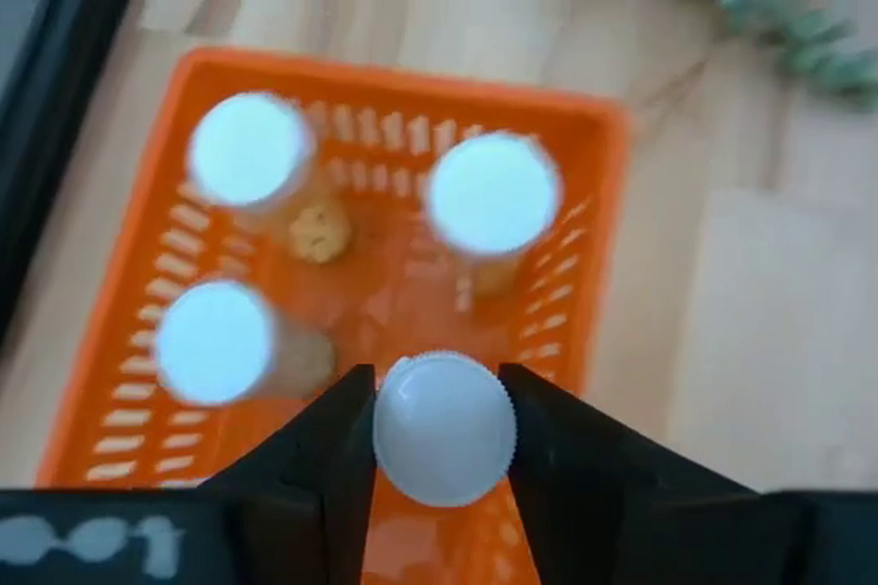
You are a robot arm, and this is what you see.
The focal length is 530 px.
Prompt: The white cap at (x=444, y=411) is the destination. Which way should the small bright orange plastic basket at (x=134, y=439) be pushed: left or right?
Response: right

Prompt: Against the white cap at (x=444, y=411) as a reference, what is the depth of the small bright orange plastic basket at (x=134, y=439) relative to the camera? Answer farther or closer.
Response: farther

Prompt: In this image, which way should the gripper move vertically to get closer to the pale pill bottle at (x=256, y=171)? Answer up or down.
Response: up

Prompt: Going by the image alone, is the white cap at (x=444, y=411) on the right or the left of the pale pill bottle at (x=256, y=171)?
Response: right

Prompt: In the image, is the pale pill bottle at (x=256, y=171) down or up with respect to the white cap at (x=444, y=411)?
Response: up

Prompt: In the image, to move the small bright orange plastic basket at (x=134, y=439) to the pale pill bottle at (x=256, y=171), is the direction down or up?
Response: up

